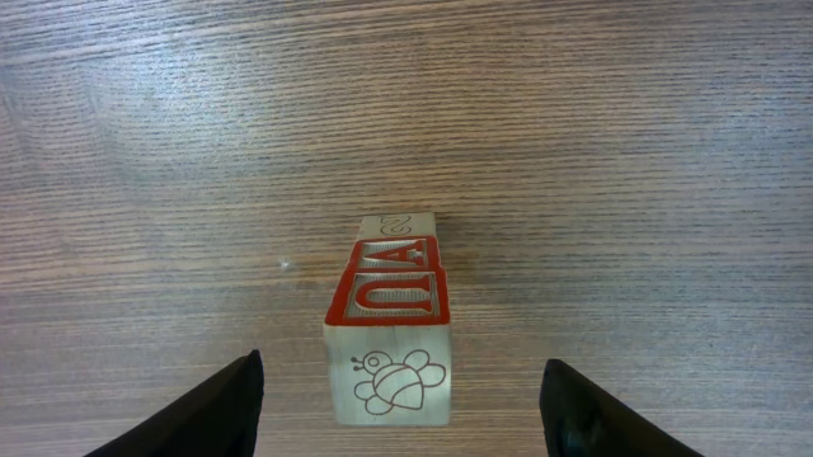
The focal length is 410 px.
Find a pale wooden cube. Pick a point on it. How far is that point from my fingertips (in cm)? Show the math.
Where the fingertips would meet: pixel (401, 378), depth ≈ 9.5 cm
Pale wooden cube: pixel (388, 334), depth ≈ 9.8 cm
Ahead = object depth − fingertip depth = 9.8 − 9.5 = 0.3 cm
Right of the fingertips ≈ -0.3 cm
Down from the fingertips ≈ -0.9 cm
Distance = √(ahead² + right² + down²) = √(0.3² + (-0.3)² + (-0.9)²) = 1.0 cm
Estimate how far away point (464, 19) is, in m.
0.153
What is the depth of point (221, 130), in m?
0.170
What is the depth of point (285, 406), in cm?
22.0
